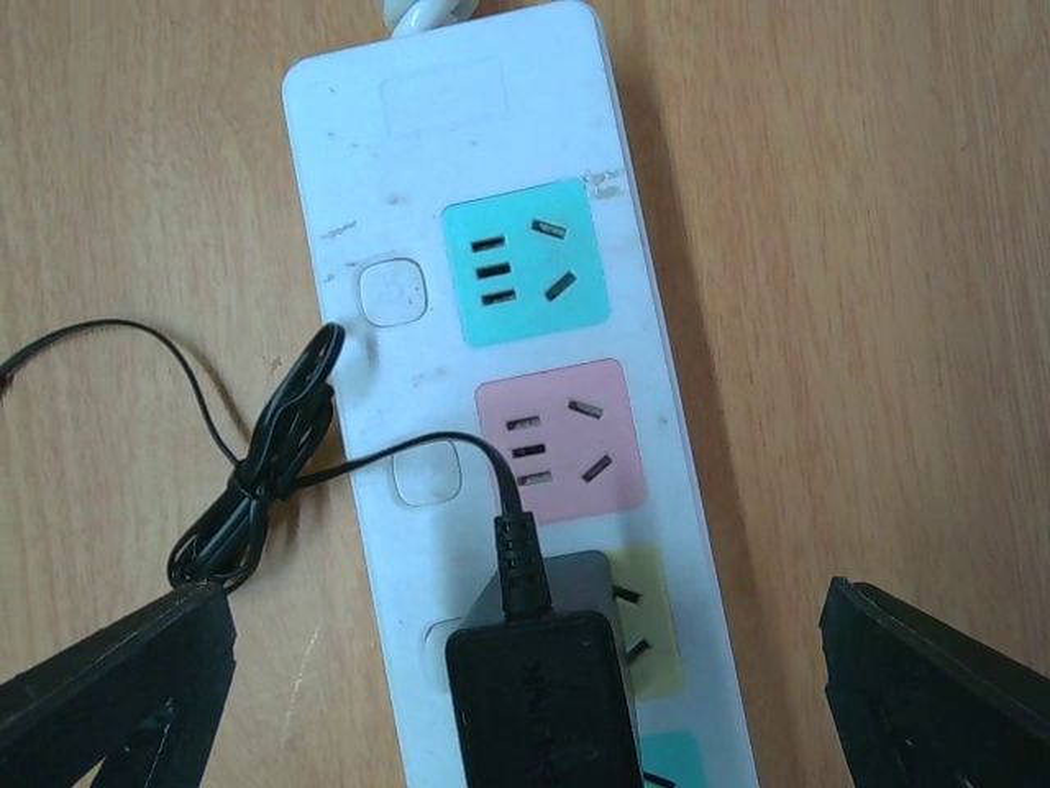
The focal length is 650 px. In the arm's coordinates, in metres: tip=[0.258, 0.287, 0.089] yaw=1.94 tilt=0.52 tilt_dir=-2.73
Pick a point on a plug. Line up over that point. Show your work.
Plug: at (542, 700)
Where the gripper would land: (524, 616)
Gap right in the picture ~ 0.003 m
Gap up in the picture ~ -0.012 m
Picture right, in the arm's axes = (cos(yaw), sin(yaw)) = (cos(1.94), sin(1.94)) = (-0.361, 0.933)
Picture up, in the arm's axes = (-sin(yaw), cos(yaw)) = (-0.933, -0.361)
Move = gap right * picture right + gap up * picture up = 0.003 * (-0.361, 0.933) + (-0.012) * (-0.933, -0.361) = (0.010, 0.007) m
Target = tip + move = (0.258, 0.287) + (0.010, 0.007) = (0.268, 0.294) m
Length of the move = sqrt(0.010**2 + 0.007**2) = 0.012 m
Lined up already (within 0.02 m)? 0.012 < 0.02, so yes
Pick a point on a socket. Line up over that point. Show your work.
Socket: at (443, 109)
Where the gripper would land: (524, 616)
Gap right in the picture ~ -0.020 m
Gap up in the picture ~ 0.103 m
Picture right, in the arm's axes = (cos(yaw), sin(yaw)) = (cos(1.94), sin(1.94)) = (-0.361, 0.933)
Picture up, in the arm's axes = (-sin(yaw), cos(yaw)) = (-0.933, -0.361)
Move = gap right * picture right + gap up * picture up = -0.020 * (-0.361, 0.933) + 0.103 * (-0.933, -0.361) = (-0.089, -0.056) m
Target = tip + move = (0.258, 0.287) + (-0.089, -0.056) = (0.169, 0.231) m
Length of the move = sqrt((-0.089)**2 + (-0.056)**2) = 0.105 m
Lined up already (within 0.02 m)? 0.105 >= 0.02, so no
